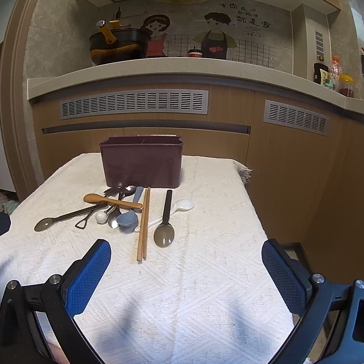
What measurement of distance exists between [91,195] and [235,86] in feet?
1.70

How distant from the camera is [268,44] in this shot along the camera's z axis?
2.632ft

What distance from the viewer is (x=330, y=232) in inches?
21.77

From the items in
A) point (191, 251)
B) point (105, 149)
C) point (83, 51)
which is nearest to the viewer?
point (191, 251)

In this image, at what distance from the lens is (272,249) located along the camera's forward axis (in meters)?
0.09

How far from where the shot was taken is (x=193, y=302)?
0.17m

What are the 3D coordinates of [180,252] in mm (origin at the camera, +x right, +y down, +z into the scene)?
(-2, 102, 246)

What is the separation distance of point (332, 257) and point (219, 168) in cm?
62.2

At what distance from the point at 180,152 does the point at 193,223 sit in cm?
15.7

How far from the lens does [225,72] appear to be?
46.4 centimetres

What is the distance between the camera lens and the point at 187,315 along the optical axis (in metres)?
0.16

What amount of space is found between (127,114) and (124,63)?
185 millimetres

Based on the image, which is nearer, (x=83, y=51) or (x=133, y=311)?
(x=133, y=311)

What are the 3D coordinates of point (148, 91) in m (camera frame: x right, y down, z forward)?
(-0.113, -0.301, 0.536)

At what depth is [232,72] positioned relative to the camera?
18.19 inches

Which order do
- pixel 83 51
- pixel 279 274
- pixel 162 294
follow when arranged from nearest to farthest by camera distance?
1. pixel 279 274
2. pixel 162 294
3. pixel 83 51

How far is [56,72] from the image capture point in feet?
2.15

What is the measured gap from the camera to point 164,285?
19.5cm

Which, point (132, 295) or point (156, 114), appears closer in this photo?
point (132, 295)

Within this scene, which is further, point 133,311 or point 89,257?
point 133,311

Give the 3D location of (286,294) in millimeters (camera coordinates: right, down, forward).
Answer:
(53, 56, 66)

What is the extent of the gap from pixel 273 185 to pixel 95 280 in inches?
27.16

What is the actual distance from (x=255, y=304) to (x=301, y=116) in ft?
2.02
